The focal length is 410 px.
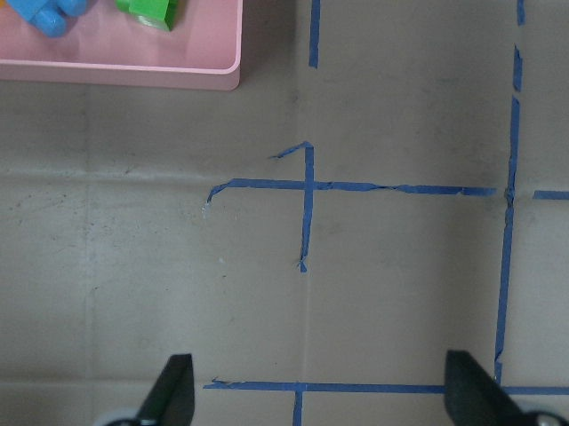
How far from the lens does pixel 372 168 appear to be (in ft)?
1.572

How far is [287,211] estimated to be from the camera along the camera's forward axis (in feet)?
1.573

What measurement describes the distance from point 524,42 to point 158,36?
41.9cm

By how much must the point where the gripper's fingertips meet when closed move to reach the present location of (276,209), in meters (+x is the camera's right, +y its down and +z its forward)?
(-0.024, -0.062, 0.319)

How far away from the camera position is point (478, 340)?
0.495m

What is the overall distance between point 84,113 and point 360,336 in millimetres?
410

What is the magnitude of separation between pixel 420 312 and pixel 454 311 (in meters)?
0.042

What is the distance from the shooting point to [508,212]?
0.487 m

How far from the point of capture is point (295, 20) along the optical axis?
18.38 inches

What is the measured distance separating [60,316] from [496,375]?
524mm

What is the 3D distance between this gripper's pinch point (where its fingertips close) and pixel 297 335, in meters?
0.340

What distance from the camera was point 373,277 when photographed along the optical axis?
1.598 feet

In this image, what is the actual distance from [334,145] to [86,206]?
292 mm

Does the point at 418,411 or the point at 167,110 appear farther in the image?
the point at 418,411

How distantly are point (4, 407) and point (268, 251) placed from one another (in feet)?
1.189

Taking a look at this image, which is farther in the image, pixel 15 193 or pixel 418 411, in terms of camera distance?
pixel 418 411

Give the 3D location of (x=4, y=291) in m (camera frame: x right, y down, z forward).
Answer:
(-0.325, 0.091, 0.475)

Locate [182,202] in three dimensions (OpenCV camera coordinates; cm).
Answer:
(-11.9, -1.2, 47.5)

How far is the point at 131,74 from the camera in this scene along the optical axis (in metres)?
0.393

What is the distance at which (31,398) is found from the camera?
48.4 cm

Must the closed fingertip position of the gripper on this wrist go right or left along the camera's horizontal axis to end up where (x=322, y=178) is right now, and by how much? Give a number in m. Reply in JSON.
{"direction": "right", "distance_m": 0.030}

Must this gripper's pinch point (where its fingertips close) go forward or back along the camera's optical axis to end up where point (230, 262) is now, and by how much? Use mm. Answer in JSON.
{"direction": "forward", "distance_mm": 321}

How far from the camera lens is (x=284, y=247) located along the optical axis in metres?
0.482

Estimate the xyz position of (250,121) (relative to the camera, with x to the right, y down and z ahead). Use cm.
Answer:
(-4.1, -10.5, 47.2)
